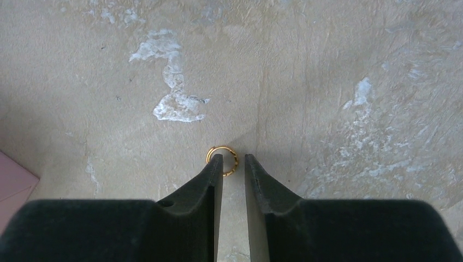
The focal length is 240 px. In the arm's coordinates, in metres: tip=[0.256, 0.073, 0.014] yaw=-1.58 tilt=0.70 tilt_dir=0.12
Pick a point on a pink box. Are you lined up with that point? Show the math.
Pink box: at (18, 181)
Spot straight below the gripper: (234, 156)
Error right in the picture ≈ -0.149 m
Error up in the picture ≈ -0.019 m
Picture right, in the arm's axes = (cos(yaw), sin(yaw)) = (cos(-1.58), sin(-1.58)) = (-0.009, -1.000)
Picture up, in the arm's axes = (-sin(yaw), cos(yaw)) = (1.000, -0.009)
Move = error right · picture right + error up · picture up = -0.149 · (-0.009, -1.000) + (-0.019) · (1.000, -0.009) = (-0.018, 0.149) m
Goal = tip + move = (0.256, 0.073) + (-0.018, 0.149) = (0.238, 0.222) m
Length of the move = √((-0.018)² + 0.149²) = 0.150 m
Lined up (within 0.02 m)? 0.150 ≥ 0.02, so no
